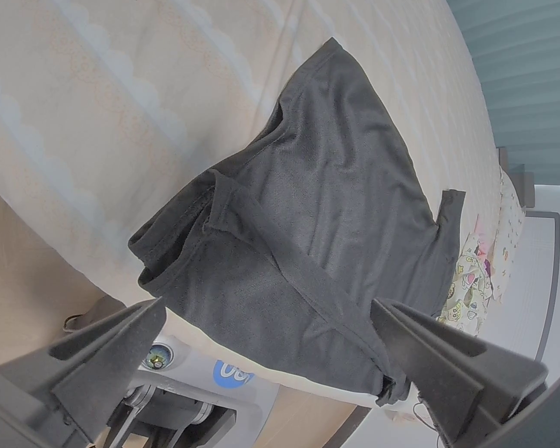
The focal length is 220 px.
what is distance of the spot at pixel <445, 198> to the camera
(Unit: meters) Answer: 0.406 meters
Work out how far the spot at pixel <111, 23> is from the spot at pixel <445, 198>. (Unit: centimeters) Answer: 56.7 centimeters
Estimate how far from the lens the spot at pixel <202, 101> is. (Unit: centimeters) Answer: 14.1 centimeters
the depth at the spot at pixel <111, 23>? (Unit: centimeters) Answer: 9.1 centimeters
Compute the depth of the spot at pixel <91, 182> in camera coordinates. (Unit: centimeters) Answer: 11.1 centimeters
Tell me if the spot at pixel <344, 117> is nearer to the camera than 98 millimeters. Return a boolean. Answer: false
